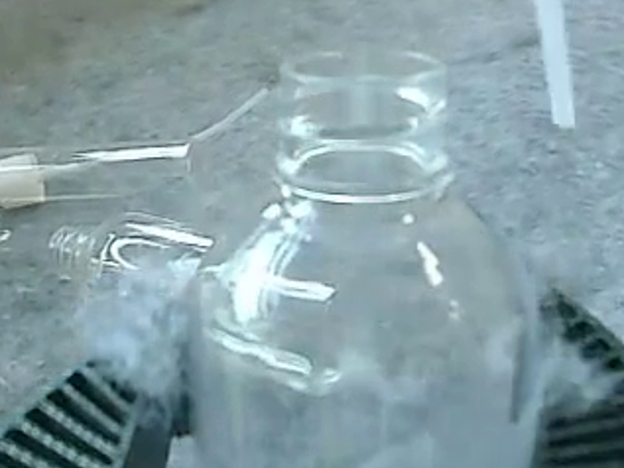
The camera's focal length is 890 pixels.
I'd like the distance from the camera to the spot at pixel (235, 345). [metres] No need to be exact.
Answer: 0.11m
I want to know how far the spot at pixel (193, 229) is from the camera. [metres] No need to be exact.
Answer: 0.35m
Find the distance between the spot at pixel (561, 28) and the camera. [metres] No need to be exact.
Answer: 0.47m
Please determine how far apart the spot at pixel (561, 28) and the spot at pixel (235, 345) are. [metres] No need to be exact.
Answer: 0.40m
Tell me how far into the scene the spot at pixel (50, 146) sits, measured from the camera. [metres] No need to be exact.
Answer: 0.40m
